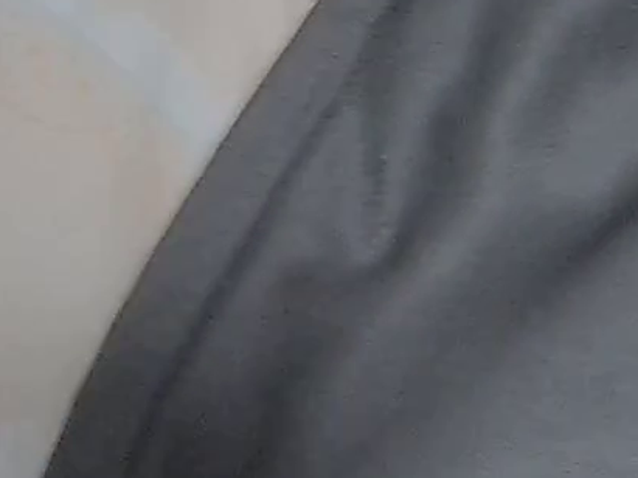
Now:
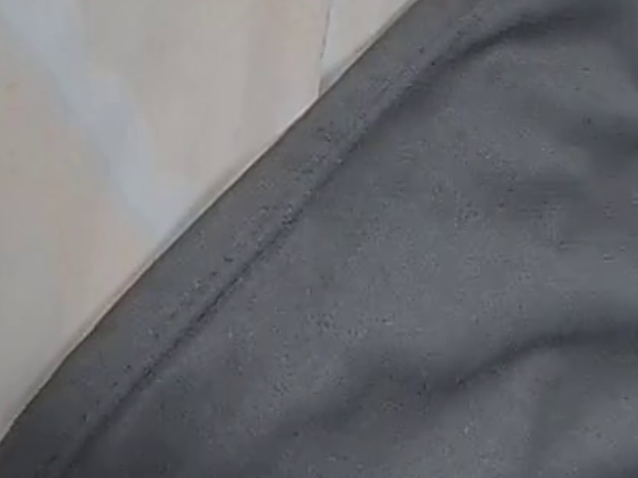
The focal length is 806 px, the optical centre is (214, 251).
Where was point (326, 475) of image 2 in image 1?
[483, 370]
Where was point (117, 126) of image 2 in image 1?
[153, 65]
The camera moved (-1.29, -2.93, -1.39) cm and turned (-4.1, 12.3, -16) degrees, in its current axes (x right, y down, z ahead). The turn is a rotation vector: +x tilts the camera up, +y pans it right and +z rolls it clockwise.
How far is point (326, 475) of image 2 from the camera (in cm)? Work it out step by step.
In image 1: (483, 370)
Lens distortion: too large to triangulate
Depth ~ 17.9 cm
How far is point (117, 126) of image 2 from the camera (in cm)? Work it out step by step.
In image 1: (153, 65)
Lens distortion: small
Without the rotation = (153, 65) rotated by (4.1, -12.3, 16) degrees = (39, -39)
Parallax in y = -39 - 126 = -165 px
Pixels from centre = -39 - 251 = -290 px
Depth = (focal length * move down - pixels from centre * move ahead) / parallax = (806 * (-2.93) - (-290) * (-1.39)) / (-165) = (-2361.58 - 403.1) / (-165) = -2764.68 / (-165) = 16.8 cm
